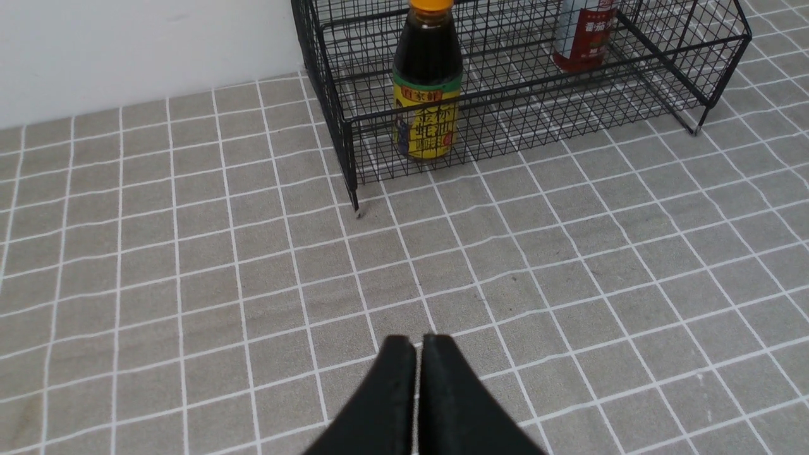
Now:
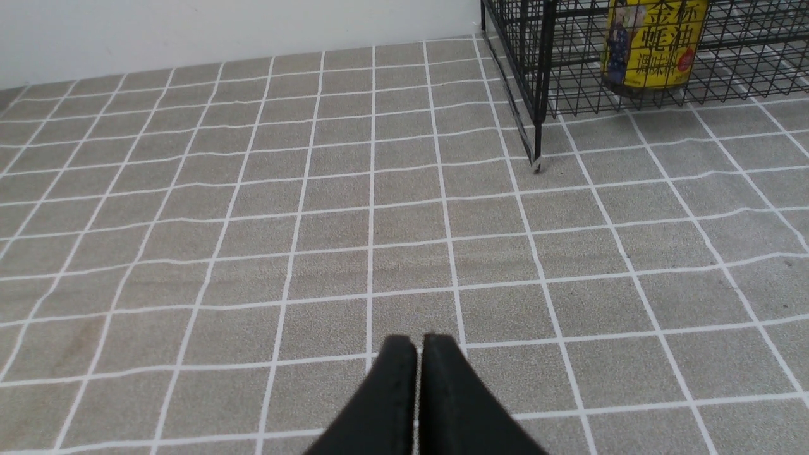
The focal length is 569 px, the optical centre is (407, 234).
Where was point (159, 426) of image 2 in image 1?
out of view
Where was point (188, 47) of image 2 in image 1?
[34, 107]
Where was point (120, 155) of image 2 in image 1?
[1, 233]
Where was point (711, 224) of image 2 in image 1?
[473, 250]
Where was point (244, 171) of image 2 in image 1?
[121, 239]
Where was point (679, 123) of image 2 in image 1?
[457, 161]
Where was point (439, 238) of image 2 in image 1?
[292, 285]
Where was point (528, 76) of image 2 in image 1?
[342, 142]
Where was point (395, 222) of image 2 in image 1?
[257, 274]
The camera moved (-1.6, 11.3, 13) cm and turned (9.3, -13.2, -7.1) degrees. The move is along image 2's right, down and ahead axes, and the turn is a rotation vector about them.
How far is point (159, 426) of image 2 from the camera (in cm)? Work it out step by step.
In image 1: out of view, so can't triangulate
Depth by eye ≈ 26.7 cm
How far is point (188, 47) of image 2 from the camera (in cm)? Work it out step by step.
In image 1: (34, 107)
Lens distortion: small
With the camera's turn undone = (34, 107) rotated by (-9.3, 13.2, 7.1) degrees = (216, 178)
Parallax in y = 178 - 47 = 131 px
Pixels from centre = 178 - 234 = -56 px
Depth = (focal length · move down - pixels from centre · move ahead) / parallax = (569 · 11.3 - (-56) · 13) / 131 = (6429.7 - (-728)) / 131 = 7157.7 / 131 = 54.6 cm
